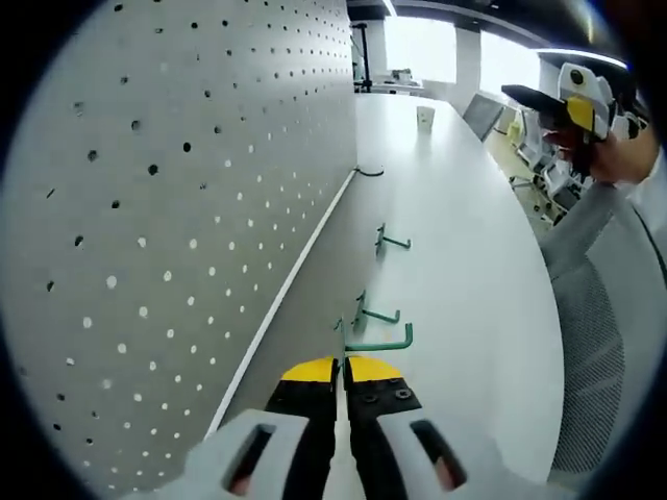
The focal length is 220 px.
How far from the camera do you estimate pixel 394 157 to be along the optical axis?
1.514 feet

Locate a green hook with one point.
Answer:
(377, 347)

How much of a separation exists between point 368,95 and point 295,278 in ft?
5.55

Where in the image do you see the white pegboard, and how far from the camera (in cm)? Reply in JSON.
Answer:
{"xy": [155, 229], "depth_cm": 8.4}

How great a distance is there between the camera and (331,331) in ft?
0.67

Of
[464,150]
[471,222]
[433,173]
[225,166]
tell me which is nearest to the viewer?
[225,166]

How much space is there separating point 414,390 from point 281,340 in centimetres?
13.3

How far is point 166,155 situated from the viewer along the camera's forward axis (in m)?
0.08

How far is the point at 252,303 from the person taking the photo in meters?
0.18

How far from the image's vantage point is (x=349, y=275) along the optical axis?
9.78 inches

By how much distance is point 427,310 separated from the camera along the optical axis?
20.9 centimetres

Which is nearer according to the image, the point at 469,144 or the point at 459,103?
the point at 469,144

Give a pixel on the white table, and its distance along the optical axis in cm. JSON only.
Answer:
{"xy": [469, 271], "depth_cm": 23.5}

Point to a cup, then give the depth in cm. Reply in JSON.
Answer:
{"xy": [425, 118], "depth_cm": 60.0}

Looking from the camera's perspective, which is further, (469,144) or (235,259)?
(469,144)

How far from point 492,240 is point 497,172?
294 millimetres

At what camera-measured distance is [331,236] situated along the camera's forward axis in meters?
0.29

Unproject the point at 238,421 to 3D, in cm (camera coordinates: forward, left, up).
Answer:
(4.9, 3.1, -5.2)

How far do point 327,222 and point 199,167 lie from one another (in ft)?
0.73

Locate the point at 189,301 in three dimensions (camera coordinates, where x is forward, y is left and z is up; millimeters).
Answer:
(114, 93, -30)

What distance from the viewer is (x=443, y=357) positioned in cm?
17.3

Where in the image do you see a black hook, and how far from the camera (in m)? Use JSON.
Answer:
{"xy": [366, 171], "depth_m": 0.417}
